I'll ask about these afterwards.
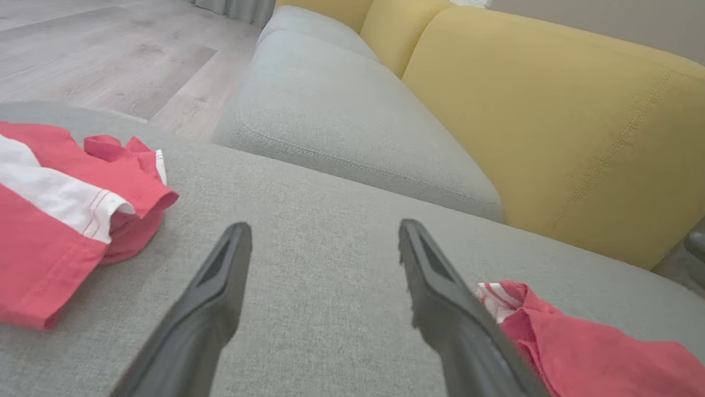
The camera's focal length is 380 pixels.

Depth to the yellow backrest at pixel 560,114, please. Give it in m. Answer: 0.75
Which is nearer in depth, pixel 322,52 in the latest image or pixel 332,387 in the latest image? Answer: pixel 332,387 in the latest image
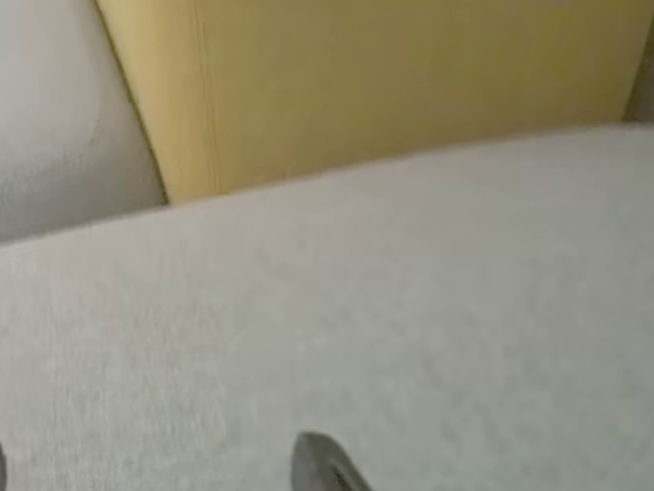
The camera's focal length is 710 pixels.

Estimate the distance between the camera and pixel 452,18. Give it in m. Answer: 0.46
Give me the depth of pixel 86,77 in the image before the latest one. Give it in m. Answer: 1.27
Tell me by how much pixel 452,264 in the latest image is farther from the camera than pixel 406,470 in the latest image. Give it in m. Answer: 0.09
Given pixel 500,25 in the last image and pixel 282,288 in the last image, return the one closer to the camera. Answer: pixel 282,288 in the last image
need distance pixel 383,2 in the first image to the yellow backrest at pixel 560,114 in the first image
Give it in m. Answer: 1.92
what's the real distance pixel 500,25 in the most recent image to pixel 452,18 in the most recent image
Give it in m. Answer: 0.03
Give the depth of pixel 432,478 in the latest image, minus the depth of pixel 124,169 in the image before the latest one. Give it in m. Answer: -0.04
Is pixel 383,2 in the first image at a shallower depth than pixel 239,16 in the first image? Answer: yes
